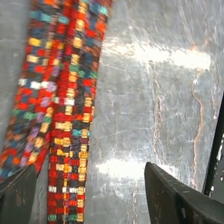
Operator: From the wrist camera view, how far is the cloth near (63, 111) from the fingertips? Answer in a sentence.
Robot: The separation between the fingertips and the cloth near (63, 111) measures 9.1 centimetres.
